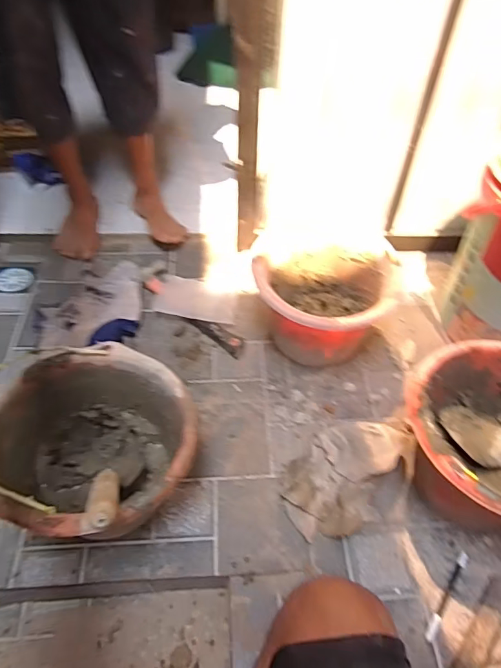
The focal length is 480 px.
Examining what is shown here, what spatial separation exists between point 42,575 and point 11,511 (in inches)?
7.23

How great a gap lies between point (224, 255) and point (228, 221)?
0.420 ft

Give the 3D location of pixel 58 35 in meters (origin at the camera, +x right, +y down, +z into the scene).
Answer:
(-0.403, -0.624, 1.032)

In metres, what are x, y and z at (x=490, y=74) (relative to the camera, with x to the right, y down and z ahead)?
(0.445, -0.478, 0.892)

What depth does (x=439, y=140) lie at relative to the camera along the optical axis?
38.82 inches

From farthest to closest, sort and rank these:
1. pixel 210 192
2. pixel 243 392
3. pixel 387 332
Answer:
pixel 210 192 > pixel 387 332 > pixel 243 392

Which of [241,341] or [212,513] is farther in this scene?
[241,341]

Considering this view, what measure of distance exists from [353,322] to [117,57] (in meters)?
0.74

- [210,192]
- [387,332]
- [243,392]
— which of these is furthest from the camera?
[210,192]

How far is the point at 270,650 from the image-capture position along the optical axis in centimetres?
55.4

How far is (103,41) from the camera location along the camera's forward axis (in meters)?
1.00

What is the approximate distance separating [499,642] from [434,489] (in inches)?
9.12

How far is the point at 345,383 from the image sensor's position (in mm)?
940

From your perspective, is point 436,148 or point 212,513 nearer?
point 212,513

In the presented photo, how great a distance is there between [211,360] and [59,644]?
53.3cm

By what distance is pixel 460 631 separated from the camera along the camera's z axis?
0.66 metres

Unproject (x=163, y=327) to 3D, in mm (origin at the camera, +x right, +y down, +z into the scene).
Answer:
(-184, -12, 1019)

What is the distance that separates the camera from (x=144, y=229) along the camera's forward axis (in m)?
1.24

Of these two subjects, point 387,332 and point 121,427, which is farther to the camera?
point 387,332

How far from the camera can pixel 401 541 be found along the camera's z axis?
74.5 cm

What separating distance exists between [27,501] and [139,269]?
0.65m

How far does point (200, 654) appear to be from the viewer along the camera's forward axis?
71.3cm

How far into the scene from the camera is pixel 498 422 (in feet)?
2.60
